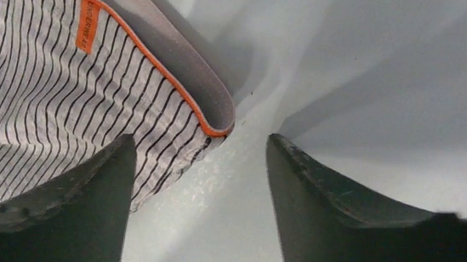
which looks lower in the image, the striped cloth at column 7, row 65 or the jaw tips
In the image, the jaw tips appear lower than the striped cloth at column 7, row 65.
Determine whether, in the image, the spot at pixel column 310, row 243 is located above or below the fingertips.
The spot at pixel column 310, row 243 appears below the fingertips in the image.
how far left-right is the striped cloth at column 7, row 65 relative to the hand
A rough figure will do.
5 inches left, approximately.
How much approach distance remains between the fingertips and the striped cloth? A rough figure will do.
3 inches from the fingertips.
